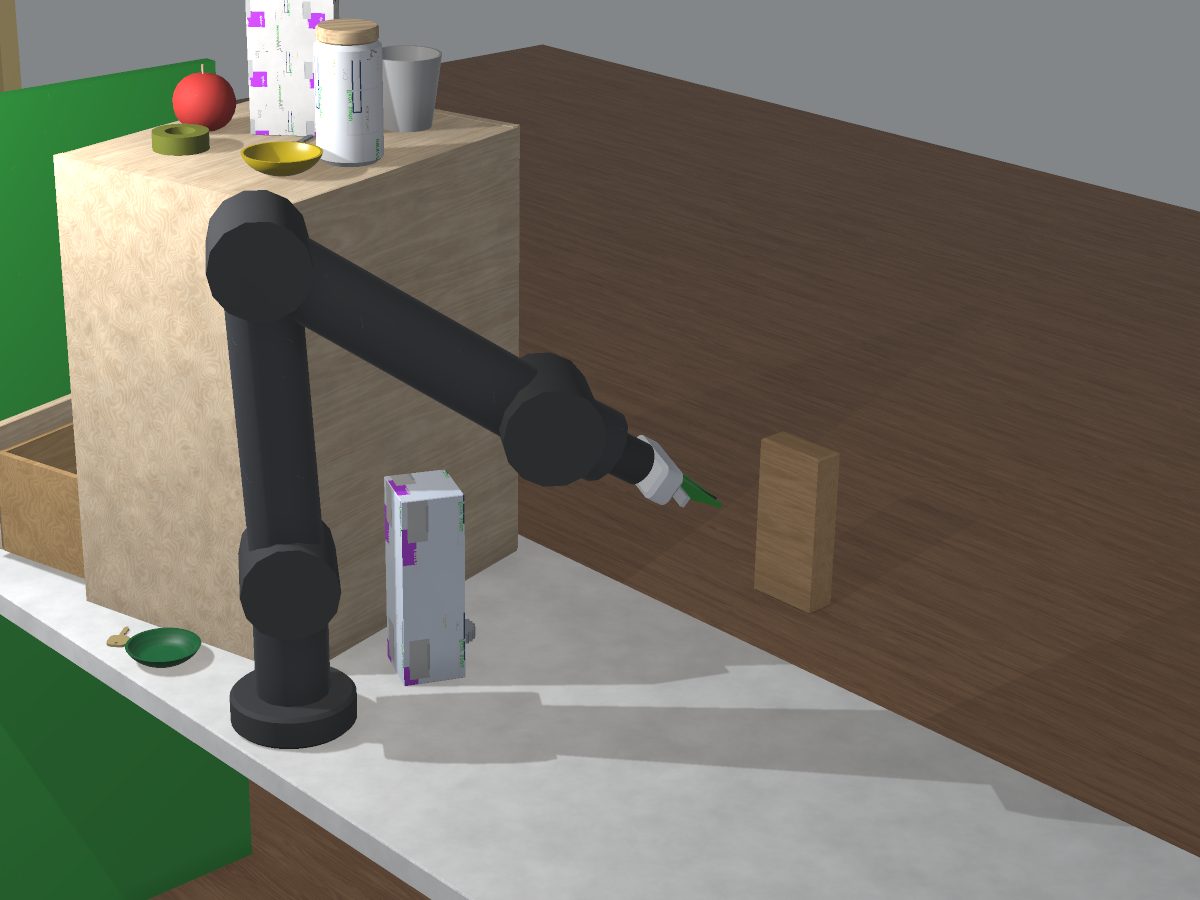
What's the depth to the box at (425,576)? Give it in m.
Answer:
2.34 meters
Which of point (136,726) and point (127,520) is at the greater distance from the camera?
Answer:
point (136,726)
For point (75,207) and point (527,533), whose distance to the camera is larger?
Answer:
point (527,533)
